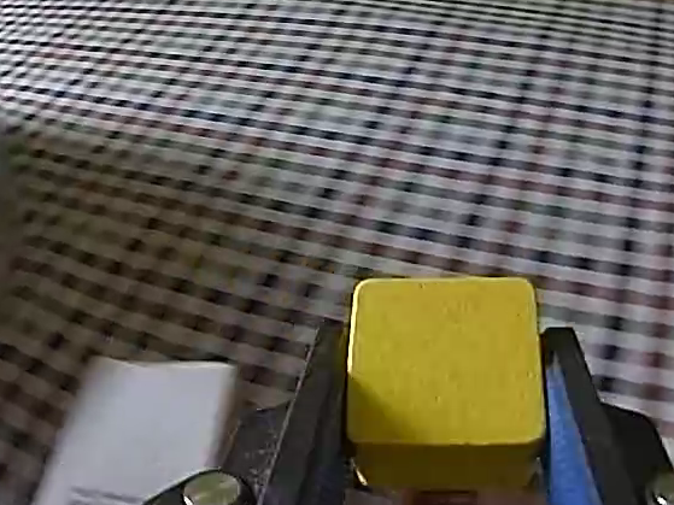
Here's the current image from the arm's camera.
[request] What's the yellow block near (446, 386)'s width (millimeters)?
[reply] 28 millimeters
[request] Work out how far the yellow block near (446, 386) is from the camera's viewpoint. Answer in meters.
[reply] 0.104 meters
